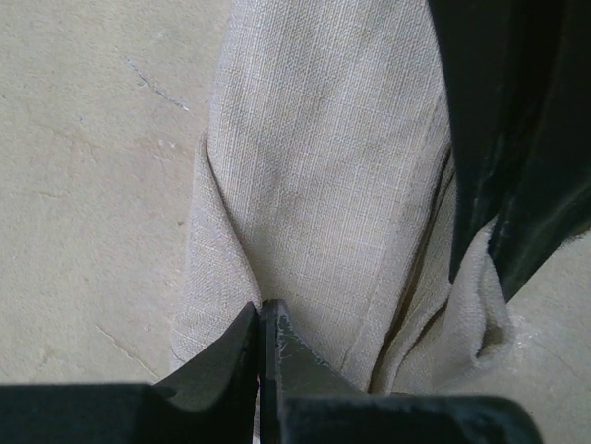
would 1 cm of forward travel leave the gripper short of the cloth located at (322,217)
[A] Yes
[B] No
A
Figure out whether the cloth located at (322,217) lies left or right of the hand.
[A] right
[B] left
A
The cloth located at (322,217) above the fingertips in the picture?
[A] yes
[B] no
A
